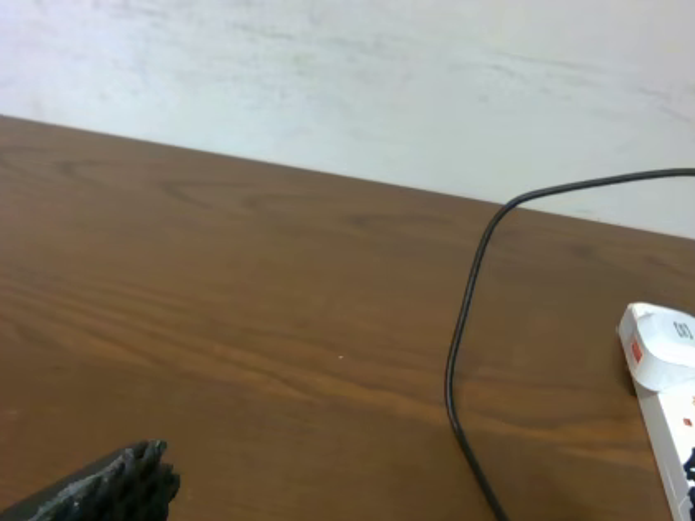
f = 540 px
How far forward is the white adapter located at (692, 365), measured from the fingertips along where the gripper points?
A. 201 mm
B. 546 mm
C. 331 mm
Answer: A. 201 mm
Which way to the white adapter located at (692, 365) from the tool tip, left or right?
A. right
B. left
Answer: A. right
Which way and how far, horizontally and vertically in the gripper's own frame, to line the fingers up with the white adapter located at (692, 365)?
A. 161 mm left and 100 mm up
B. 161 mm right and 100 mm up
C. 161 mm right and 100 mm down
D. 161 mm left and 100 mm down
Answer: C. 161 mm right and 100 mm down
